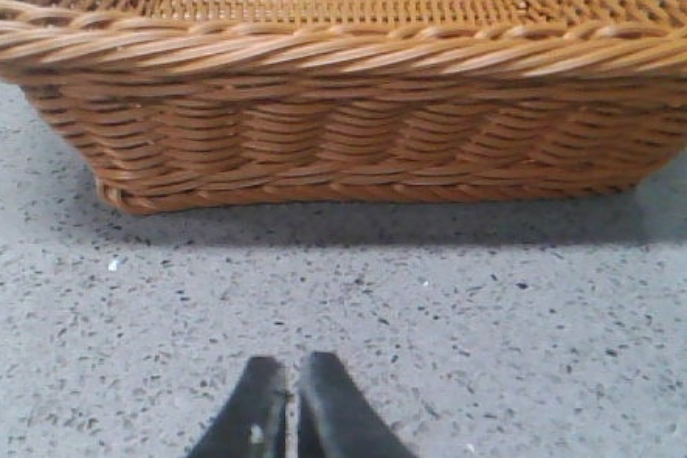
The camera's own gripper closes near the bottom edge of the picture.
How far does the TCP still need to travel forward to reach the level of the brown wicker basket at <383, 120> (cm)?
10.3 centimetres.
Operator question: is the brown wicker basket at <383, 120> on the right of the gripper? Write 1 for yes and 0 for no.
1
